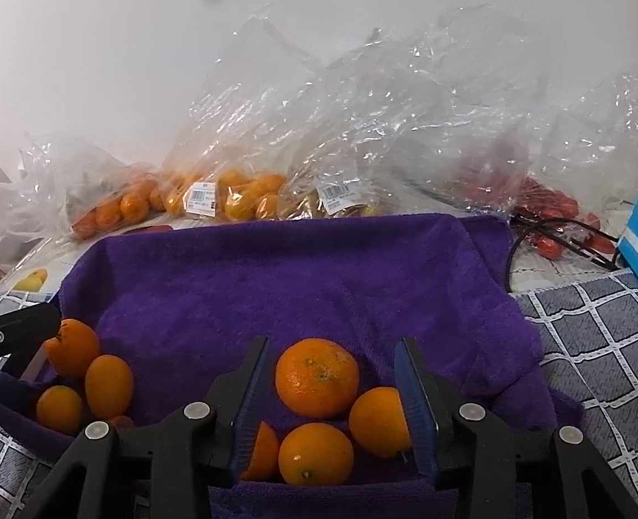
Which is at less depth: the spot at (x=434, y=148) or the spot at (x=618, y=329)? The spot at (x=618, y=329) is in front.
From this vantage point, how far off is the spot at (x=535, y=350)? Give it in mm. Estimated at 128 millimetres.
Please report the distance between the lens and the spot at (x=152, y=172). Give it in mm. About 443 millimetres.
